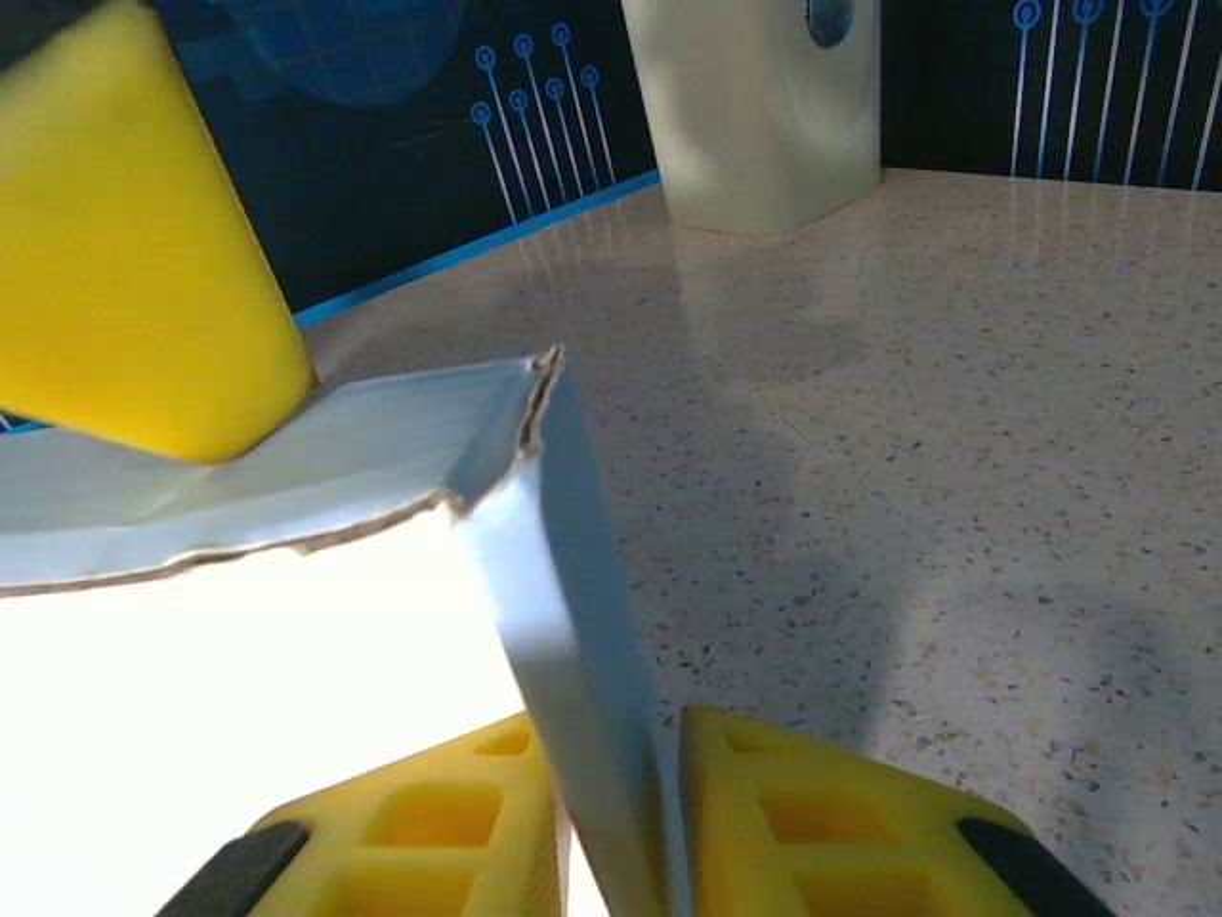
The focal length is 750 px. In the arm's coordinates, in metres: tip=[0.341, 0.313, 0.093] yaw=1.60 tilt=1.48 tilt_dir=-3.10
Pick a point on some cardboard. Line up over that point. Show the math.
Cardboard: at (163, 696)
Going straight down, the gripper lands at: (625, 744)
Offset right in the image ≈ -0.067 m
Offset up in the image ≈ 0.013 m
Image right, in the arm's axes = (cos(yaw), sin(yaw)) = (cos(1.60), sin(1.60)) = (-0.029, 1.000)
Image up, in the arm's axes = (-sin(yaw), cos(yaw)) = (-1.000, -0.029)
Move = offset right × image right + offset up × image up = -0.067 × (-0.029, 1.000) + 0.013 × (-1.000, -0.029) = (-0.011, -0.067) m
Goal = tip + move = (0.341, 0.313) + (-0.011, -0.067) = (0.330, 0.246) m
Length of the move = √((-0.011)² + (-0.067)²) = 0.068 m
Lined up already (within 0.02 m)? 0.068 ≥ 0.02, so no
